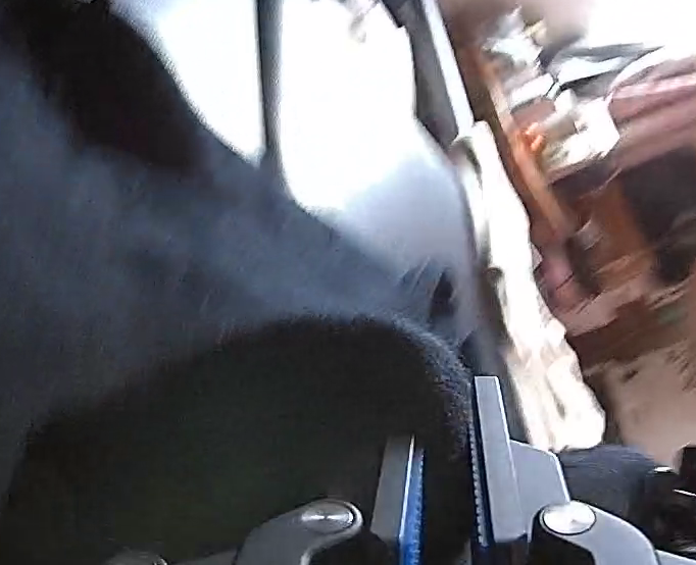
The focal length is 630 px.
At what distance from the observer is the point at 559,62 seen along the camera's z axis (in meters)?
1.618

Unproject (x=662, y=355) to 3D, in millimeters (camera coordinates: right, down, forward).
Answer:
(1501, 384, 2743)

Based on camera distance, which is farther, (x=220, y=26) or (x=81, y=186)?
(x=220, y=26)

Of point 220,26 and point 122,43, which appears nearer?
point 122,43

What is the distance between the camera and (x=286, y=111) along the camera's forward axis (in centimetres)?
38.6

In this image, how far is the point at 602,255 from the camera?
214.8 centimetres

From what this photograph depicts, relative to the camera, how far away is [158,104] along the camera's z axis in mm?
224

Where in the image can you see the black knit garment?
(48, 228)

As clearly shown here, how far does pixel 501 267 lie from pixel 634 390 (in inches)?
96.38

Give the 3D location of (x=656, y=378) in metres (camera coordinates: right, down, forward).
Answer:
(1.463, 0.497, 2.734)

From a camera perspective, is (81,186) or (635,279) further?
(635,279)

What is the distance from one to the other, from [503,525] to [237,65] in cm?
31.4

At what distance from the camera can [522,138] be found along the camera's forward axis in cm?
154.1

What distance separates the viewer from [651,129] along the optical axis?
1814 millimetres

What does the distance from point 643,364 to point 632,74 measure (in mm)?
1630

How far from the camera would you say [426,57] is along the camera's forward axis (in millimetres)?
1075

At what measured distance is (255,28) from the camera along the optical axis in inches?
14.78

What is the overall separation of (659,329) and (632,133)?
133.3cm
